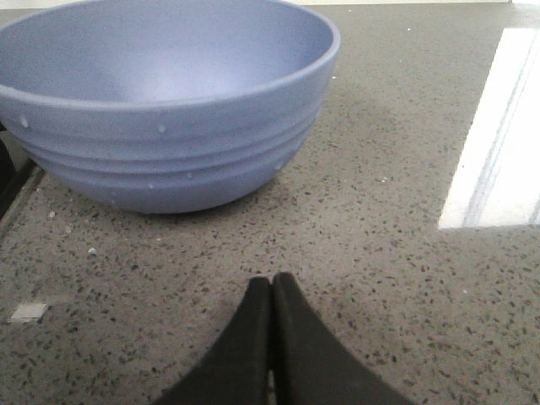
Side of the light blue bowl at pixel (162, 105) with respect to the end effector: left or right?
left
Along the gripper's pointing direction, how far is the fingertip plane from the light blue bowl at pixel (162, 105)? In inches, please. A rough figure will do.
1
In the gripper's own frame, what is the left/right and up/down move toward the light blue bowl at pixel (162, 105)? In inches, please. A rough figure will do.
left 1, then up 2
